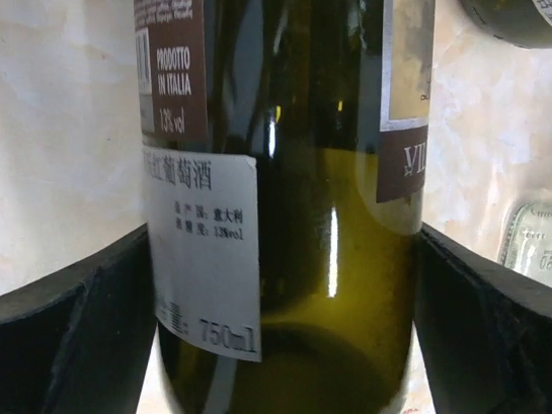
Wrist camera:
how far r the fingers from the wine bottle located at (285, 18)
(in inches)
3.2

